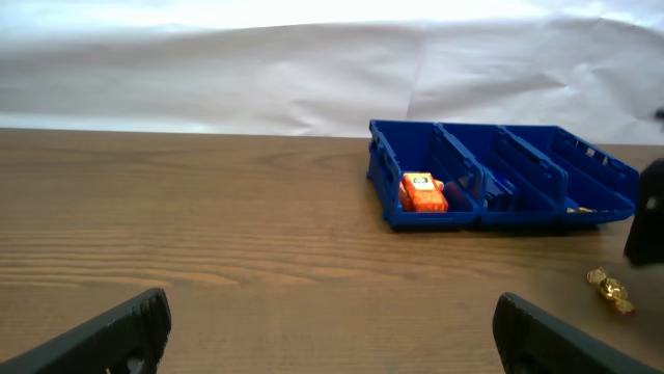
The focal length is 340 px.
In the left-right direction, how far is the blue three-compartment tray located at x=522, y=172 from the fingers? (in centimeters) Just the number. Count right as positive. 23.8
In the direction the fingers point, how far is the blue three-compartment tray located at x=522, y=172 ahead of the jaws? (in centimeters) Just the number. 34.7
